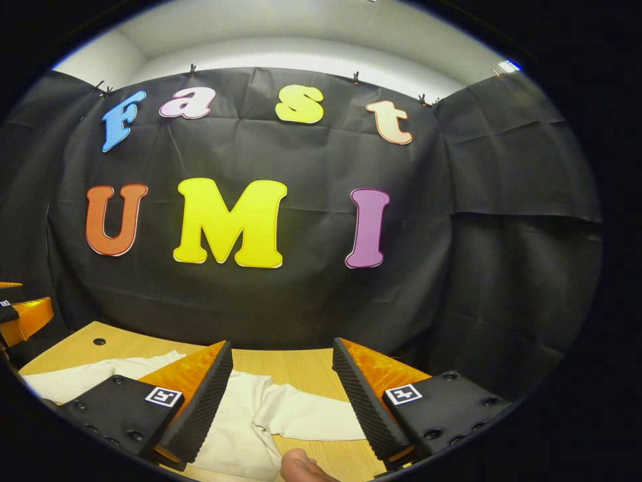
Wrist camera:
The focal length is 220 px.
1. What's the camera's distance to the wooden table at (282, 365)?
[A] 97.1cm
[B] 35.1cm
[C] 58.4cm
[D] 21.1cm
C
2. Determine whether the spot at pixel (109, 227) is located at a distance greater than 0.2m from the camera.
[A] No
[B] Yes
B
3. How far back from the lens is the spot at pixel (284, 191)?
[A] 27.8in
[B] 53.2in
A
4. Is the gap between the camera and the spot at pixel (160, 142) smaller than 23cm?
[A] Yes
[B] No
B
